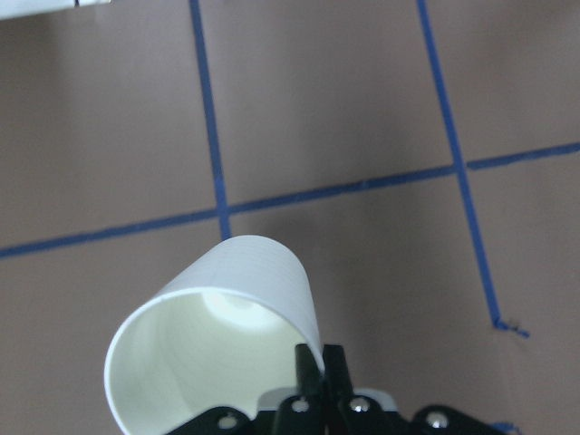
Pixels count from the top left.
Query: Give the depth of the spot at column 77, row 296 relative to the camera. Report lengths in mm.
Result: 387 mm
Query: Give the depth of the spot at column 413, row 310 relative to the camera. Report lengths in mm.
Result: 394 mm
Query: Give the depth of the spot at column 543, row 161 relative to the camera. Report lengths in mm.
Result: 418 mm
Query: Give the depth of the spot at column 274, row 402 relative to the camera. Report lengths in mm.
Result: 122 mm
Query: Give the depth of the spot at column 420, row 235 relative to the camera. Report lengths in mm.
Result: 404 mm
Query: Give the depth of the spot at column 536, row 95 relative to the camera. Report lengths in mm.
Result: 428 mm
